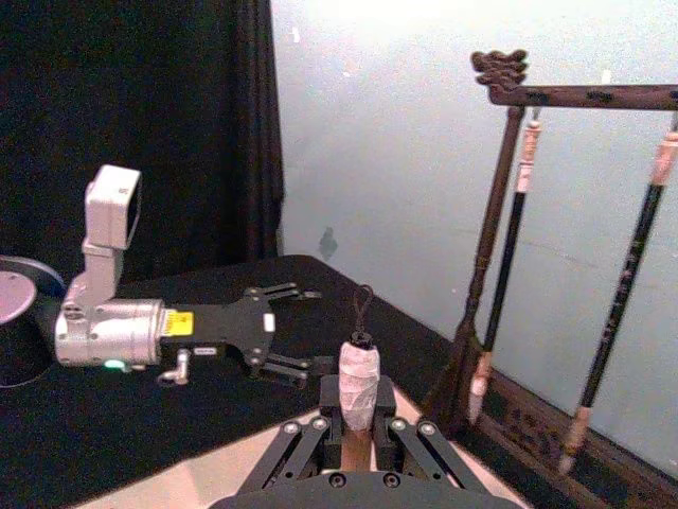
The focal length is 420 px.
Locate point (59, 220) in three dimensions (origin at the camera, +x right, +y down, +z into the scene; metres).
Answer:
(-0.528, -0.067, 0.789)

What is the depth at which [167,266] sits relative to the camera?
36.90 inches

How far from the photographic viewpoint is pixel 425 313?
2.163 feet

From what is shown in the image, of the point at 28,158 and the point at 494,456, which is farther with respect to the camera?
the point at 28,158

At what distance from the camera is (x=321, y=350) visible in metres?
0.586

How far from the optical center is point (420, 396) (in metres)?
0.501

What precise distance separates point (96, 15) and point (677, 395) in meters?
0.998

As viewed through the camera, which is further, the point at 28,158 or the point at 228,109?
the point at 228,109

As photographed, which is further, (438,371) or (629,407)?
(438,371)

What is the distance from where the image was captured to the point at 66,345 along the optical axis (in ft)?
1.059

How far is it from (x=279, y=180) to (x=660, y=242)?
0.754 meters

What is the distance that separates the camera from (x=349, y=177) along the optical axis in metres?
0.768

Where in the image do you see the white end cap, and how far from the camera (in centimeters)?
(359, 388), 13.7 centimeters

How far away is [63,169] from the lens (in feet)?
2.527

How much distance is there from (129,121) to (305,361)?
688mm

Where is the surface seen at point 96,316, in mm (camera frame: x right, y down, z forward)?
(-192, 49, 332)

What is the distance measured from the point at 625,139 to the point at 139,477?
0.545 m

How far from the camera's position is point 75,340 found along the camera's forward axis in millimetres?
324
